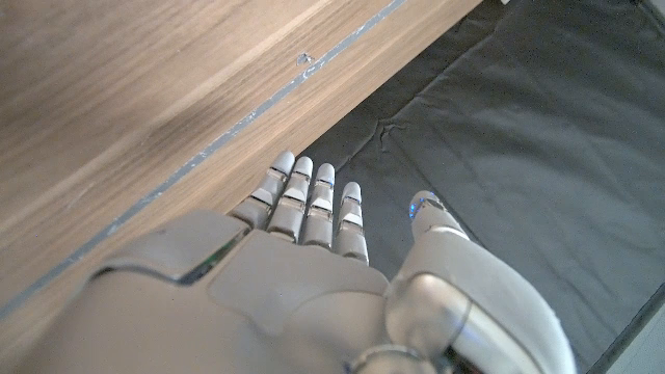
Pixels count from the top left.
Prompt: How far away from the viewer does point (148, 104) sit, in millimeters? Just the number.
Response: 159

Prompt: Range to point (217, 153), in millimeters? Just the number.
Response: 276

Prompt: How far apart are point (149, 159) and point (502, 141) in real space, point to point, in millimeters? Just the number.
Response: 705

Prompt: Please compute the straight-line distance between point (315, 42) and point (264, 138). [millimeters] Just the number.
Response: 144

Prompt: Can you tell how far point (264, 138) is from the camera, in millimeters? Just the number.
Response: 334

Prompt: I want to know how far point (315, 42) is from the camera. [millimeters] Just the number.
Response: 240

